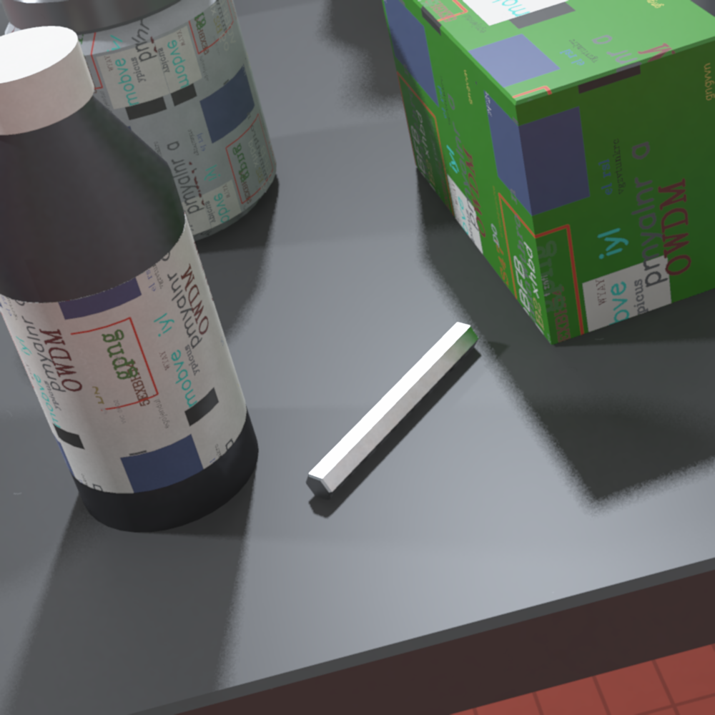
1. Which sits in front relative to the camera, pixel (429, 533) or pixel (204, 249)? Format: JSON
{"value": "pixel (429, 533)"}
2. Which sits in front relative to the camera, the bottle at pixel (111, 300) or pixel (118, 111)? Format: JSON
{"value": "bottle at pixel (111, 300)"}
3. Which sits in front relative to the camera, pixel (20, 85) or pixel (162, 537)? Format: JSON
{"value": "pixel (20, 85)"}
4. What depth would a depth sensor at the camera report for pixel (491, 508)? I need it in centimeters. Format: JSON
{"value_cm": 37.0}
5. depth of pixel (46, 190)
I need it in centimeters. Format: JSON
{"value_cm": 33.3}
